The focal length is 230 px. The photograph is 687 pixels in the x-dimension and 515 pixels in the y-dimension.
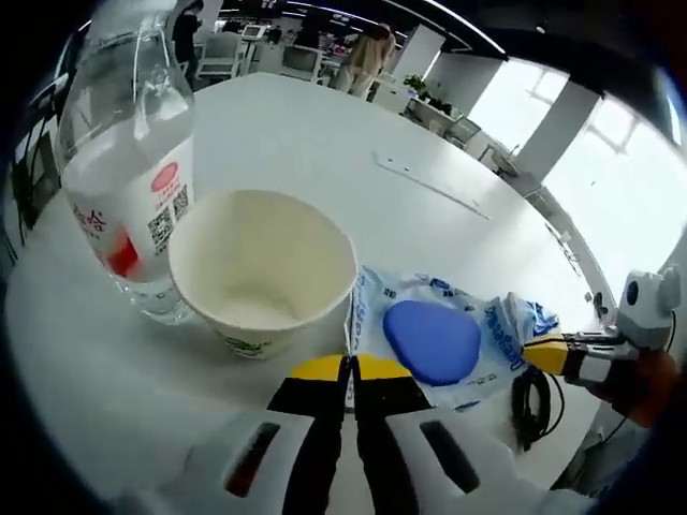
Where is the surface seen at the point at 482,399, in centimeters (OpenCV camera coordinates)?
(12.2, 13.3, 15.1)

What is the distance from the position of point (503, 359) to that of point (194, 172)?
38.4 cm

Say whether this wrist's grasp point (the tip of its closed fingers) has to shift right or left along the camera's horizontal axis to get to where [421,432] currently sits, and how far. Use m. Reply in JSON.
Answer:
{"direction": "right", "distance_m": 0.024}

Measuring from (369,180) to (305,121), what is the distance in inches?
7.88

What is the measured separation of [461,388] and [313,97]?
71.0cm

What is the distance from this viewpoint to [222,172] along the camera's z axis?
0.207m

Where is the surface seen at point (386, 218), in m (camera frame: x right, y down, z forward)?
(0.043, -0.044, 0.264)

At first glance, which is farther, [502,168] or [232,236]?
[502,168]

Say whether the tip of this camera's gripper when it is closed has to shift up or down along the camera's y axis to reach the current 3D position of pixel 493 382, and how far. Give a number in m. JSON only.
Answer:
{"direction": "down", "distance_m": 0.070}

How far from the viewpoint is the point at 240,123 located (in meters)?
0.290

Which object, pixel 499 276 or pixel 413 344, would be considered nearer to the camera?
pixel 413 344

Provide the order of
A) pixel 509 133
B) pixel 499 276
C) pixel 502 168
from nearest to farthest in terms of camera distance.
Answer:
pixel 499 276, pixel 502 168, pixel 509 133

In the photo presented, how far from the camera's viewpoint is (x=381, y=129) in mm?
516

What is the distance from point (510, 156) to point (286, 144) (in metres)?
3.319

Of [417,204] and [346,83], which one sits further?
[346,83]

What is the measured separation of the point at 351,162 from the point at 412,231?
143 millimetres

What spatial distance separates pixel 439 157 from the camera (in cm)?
57.4

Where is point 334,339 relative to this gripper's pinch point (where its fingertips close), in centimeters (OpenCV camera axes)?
(-0.8, 0.8, 2.5)

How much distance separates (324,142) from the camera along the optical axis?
33.6 centimetres

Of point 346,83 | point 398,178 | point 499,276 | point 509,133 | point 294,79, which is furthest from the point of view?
point 509,133

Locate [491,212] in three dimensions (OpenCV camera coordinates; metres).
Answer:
(0.342, -0.104, 0.468)

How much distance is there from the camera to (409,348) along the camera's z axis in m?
0.154

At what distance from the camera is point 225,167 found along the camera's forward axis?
0.213m

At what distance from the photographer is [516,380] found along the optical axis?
0.182 m

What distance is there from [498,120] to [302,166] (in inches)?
159.53

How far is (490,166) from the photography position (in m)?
2.455

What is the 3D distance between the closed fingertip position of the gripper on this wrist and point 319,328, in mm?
33
